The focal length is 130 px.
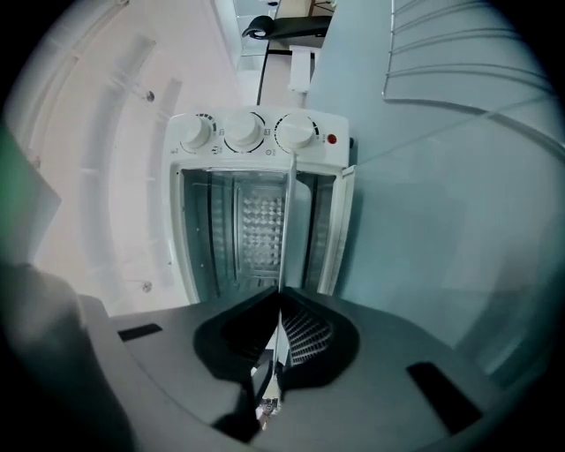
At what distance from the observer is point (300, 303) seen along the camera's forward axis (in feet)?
0.269

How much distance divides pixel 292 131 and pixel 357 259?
17.6 centimetres

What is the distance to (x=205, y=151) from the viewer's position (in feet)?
0.452

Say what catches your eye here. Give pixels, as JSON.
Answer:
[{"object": "strip", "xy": [287, 208]}]

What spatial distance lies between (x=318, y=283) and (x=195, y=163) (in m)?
0.254

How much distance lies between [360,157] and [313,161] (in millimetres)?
74

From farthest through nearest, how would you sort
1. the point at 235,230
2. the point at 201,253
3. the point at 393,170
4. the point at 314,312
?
the point at 235,230
the point at 201,253
the point at 393,170
the point at 314,312

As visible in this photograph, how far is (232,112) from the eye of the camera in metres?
0.129

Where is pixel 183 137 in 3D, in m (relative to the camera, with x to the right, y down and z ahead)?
(-0.119, -0.103, 0.119)

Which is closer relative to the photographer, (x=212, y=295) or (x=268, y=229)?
(x=212, y=295)

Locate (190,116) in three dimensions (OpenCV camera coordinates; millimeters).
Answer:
(-121, -139, 123)

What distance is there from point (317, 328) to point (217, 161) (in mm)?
190

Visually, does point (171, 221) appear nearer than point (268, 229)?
Yes

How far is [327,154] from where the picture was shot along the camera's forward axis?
147 mm

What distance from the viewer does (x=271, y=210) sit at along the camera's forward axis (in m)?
0.412

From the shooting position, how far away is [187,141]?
0.120 meters

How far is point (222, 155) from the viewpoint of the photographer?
14.1cm

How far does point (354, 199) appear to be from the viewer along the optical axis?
0.574 ft
